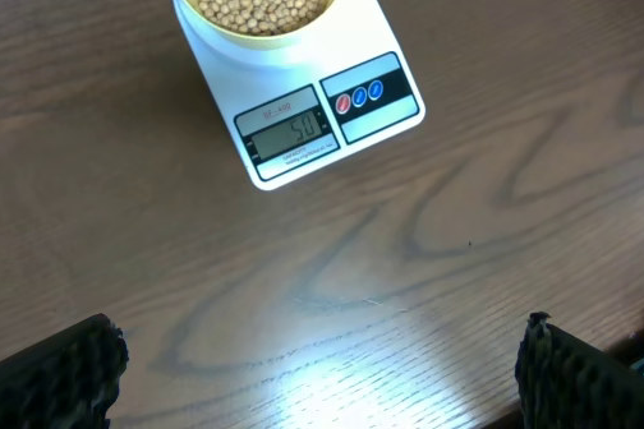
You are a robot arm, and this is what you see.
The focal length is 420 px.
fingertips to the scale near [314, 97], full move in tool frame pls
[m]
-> 0.008 meters left, 0.001 meters up and 0.255 meters forward
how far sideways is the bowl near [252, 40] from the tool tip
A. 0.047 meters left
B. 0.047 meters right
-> A
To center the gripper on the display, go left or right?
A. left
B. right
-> A
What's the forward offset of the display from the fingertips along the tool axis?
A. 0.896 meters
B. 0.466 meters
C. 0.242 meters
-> C
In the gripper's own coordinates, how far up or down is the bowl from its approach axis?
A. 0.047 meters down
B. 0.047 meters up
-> B
